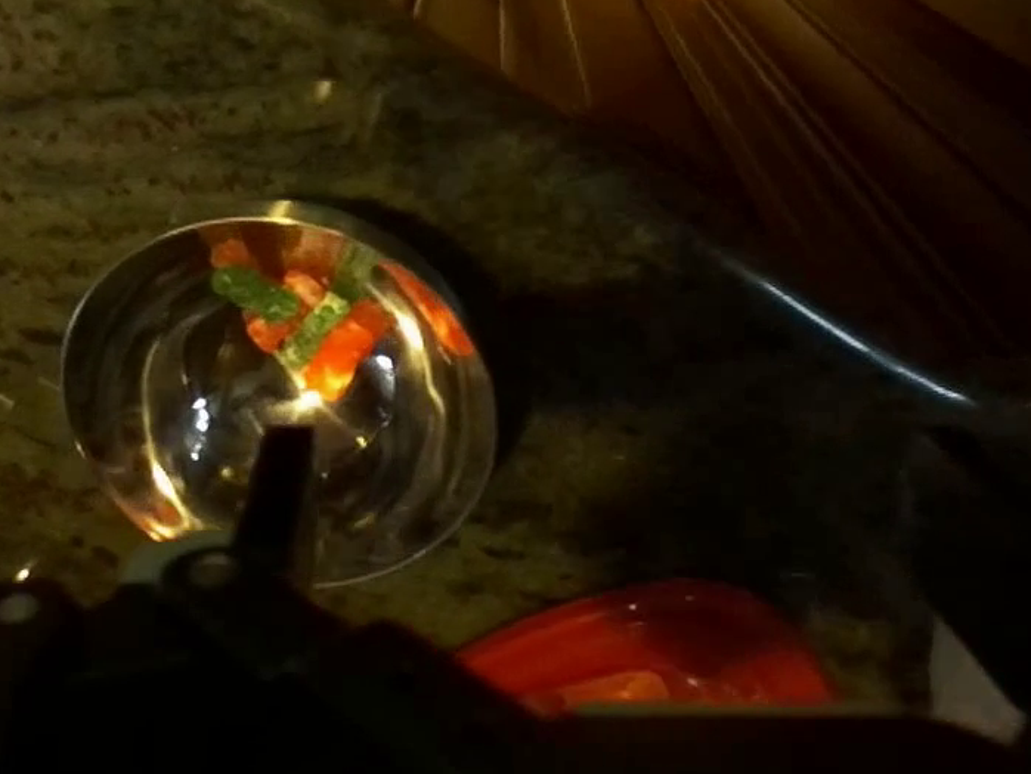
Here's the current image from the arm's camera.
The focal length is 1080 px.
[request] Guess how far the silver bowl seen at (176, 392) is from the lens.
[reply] I'd estimate 0.326 m.
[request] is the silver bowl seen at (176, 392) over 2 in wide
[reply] yes
